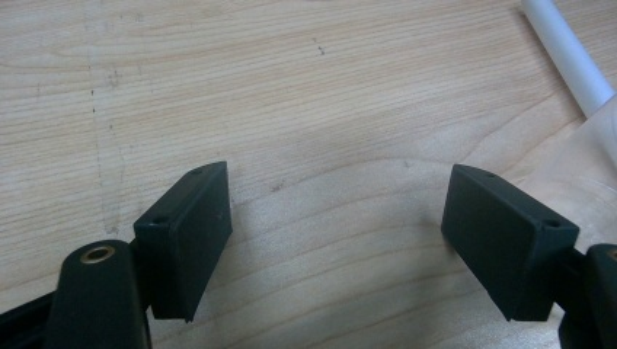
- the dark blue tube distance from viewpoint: dark blue tube not found
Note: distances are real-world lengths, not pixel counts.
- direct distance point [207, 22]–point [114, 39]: 4.3 centimeters
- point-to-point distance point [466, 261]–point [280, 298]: 5.5 centimeters
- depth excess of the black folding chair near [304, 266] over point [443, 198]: can't see any black folding chair
